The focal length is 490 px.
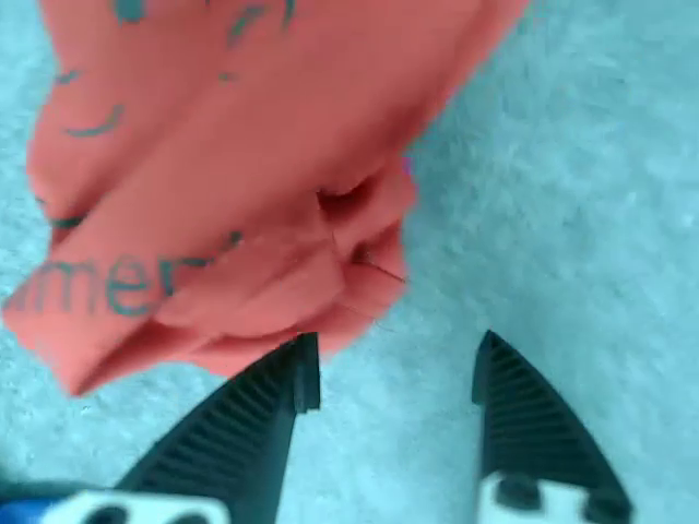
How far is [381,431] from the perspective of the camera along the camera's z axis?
22.2cm

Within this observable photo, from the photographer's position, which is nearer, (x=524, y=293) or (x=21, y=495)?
(x=524, y=293)

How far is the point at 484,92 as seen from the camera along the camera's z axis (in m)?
0.178

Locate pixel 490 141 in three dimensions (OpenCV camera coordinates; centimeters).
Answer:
(5.3, -4.5, 18.4)

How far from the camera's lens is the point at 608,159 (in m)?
0.183

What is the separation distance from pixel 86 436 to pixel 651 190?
261 millimetres

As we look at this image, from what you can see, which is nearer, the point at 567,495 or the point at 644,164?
the point at 567,495

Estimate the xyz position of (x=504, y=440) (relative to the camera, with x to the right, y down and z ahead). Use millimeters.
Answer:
(28, 32, 89)

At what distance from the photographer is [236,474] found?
86 millimetres

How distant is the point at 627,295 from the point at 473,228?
68 mm

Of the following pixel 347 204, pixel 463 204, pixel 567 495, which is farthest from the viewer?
pixel 463 204

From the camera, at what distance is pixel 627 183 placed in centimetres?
18.5

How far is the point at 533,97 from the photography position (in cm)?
17.8

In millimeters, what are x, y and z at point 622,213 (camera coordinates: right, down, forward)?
(104, -19, 189)

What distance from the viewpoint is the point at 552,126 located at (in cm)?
18.1

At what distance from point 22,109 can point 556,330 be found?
0.227 m

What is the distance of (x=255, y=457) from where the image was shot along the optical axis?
0.295ft

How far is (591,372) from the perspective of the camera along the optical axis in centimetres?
20.8

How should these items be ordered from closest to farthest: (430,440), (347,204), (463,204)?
1. (347,204)
2. (463,204)
3. (430,440)

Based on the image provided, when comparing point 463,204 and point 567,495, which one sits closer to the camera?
point 567,495

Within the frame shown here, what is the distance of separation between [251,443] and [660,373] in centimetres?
18.7

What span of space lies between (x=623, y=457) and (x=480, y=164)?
0.146 metres

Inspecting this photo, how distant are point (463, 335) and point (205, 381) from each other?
4.49 inches
